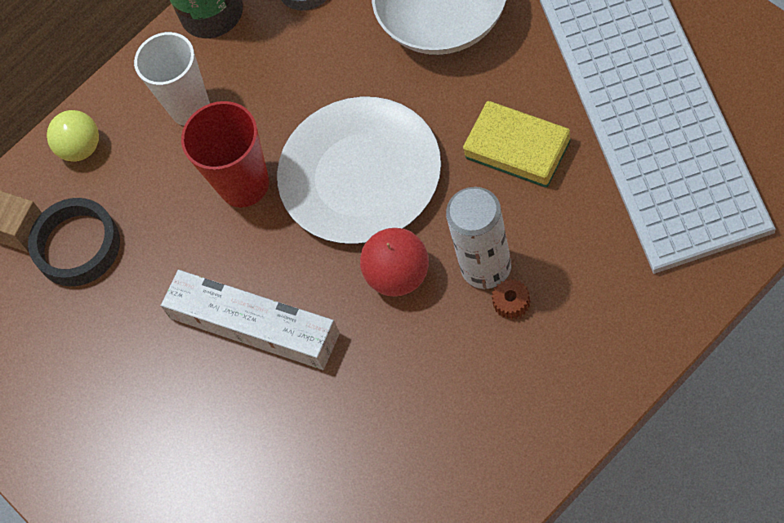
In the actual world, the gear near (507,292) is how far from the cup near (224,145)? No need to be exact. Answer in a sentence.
That's roughly 1 ft.

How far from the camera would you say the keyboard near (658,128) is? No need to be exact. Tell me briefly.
5 ft from the camera.

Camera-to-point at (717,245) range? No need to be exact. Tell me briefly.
About 5 ft from the camera.

